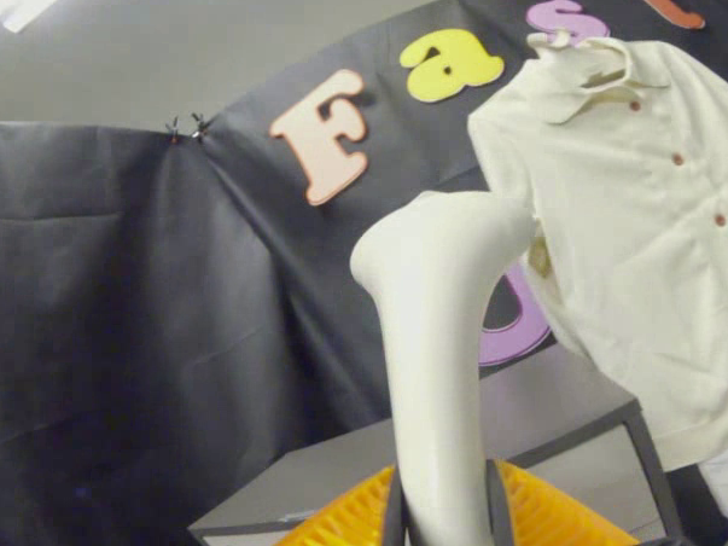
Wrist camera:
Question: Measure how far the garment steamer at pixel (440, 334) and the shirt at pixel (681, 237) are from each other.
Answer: About 15.3 in

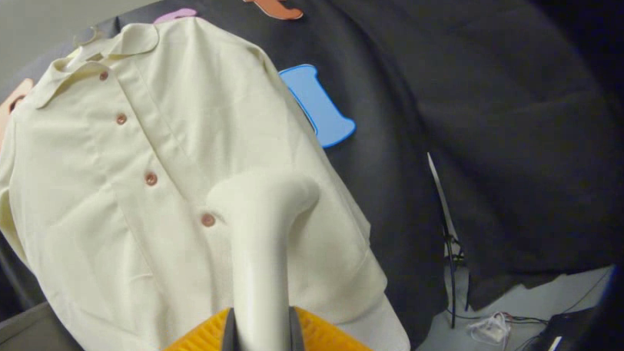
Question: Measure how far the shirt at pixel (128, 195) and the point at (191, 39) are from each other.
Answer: About 11.2 in

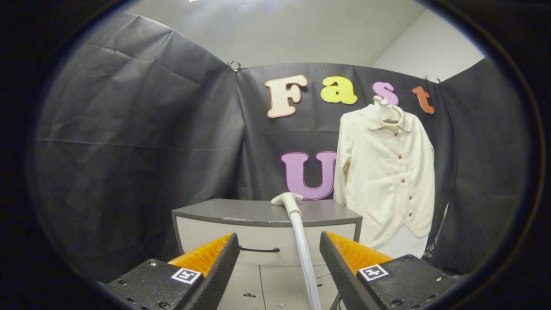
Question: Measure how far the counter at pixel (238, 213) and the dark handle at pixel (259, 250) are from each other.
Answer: About 5.3 in

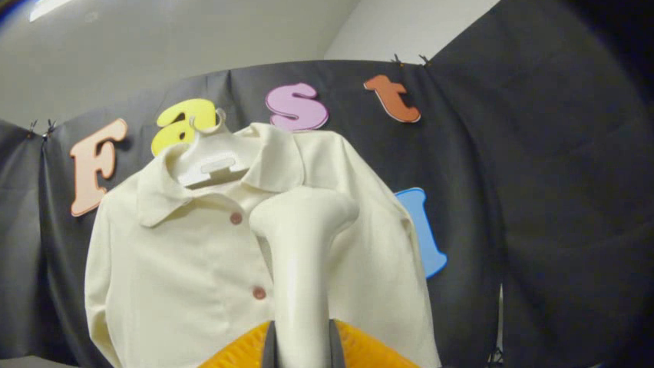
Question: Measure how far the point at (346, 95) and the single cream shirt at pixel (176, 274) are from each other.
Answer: About 34.3 in

